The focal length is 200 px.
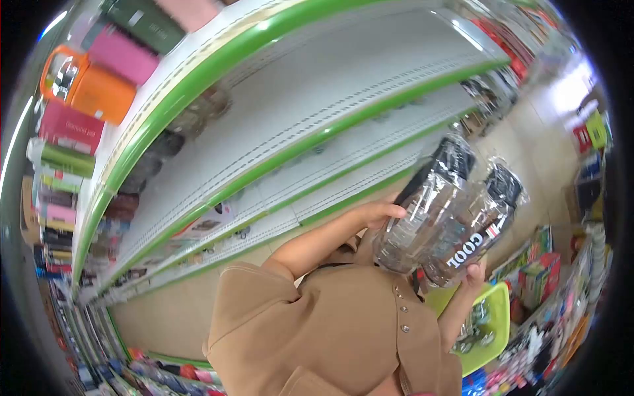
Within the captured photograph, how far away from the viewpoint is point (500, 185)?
0.19m

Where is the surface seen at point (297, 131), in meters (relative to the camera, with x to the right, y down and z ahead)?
(-0.028, -0.166, 0.484)

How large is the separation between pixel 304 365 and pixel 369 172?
1140mm

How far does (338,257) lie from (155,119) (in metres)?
0.45

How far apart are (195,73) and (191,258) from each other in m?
1.52

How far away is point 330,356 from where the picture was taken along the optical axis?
5.69 inches

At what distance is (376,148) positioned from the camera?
0.82 m

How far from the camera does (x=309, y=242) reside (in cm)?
37.6

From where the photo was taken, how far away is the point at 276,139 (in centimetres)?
49.6

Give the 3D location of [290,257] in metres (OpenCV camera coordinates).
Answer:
(-0.034, 0.111, 0.373)

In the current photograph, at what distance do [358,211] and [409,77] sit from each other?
1.282ft

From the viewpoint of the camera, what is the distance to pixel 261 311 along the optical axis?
160 millimetres

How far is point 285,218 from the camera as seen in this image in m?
1.27

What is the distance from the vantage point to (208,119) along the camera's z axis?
56.0 cm

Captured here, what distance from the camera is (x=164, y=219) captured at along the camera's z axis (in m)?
0.59

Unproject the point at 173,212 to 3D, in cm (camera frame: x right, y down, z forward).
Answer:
(-45.9, 4.6, 58.1)
